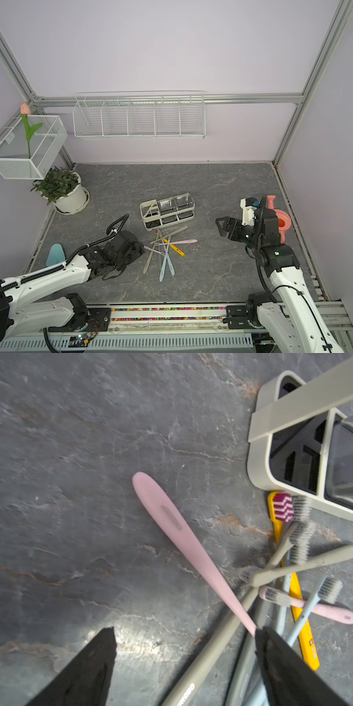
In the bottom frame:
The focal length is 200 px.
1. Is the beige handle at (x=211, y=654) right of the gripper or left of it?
right
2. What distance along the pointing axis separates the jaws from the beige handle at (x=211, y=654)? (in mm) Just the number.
27
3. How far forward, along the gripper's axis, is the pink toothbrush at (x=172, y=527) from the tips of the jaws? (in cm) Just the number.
5.1
